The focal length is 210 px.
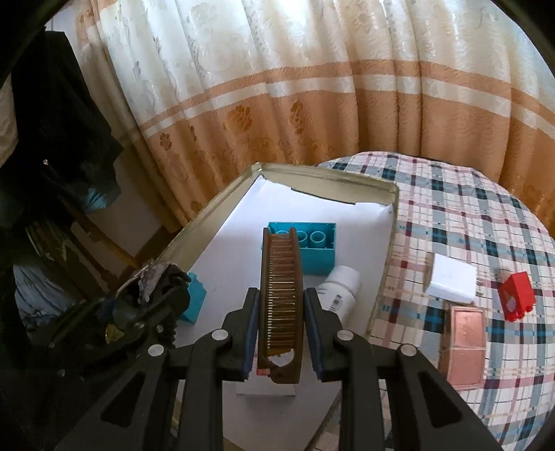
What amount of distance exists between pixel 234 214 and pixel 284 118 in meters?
0.275

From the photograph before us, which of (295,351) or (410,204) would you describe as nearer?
(295,351)

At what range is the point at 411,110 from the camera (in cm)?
28.5

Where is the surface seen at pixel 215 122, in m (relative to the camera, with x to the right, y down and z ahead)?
(-0.177, -0.323, 0.508)

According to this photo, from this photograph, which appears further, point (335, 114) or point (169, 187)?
point (169, 187)

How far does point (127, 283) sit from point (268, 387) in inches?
5.09

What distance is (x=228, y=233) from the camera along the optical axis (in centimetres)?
25.5

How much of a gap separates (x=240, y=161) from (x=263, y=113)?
0.156 m

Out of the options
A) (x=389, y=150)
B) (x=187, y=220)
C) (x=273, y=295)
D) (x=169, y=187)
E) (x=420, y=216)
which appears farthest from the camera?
(x=187, y=220)

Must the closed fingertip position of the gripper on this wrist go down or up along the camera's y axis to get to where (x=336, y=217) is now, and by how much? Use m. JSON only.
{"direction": "up", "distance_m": 0.063}

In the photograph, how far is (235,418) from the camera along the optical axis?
12.0 centimetres

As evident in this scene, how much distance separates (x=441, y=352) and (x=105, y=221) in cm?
138.6

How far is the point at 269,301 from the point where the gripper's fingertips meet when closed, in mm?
18

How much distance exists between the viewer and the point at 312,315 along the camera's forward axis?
9.3 cm

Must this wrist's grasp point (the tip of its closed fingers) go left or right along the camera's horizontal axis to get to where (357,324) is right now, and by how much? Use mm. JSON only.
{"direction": "right", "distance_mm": 62}

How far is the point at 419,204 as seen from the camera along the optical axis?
0.242m

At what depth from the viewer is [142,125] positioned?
644 mm

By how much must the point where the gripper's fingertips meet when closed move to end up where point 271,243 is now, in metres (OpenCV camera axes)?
(-0.007, -0.034, 0.012)

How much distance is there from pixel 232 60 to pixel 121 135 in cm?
71.7

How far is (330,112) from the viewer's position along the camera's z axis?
406mm

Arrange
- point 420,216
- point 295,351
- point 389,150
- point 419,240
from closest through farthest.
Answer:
point 295,351 < point 419,240 < point 420,216 < point 389,150

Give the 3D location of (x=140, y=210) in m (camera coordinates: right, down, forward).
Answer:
(-0.873, -0.183, 1.119)

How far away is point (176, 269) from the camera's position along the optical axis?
0.138 m

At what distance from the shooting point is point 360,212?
242mm

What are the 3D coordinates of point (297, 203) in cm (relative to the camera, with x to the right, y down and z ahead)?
(2.3, -4.6, 27.3)

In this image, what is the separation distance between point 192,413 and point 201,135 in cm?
70.2

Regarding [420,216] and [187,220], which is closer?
[420,216]
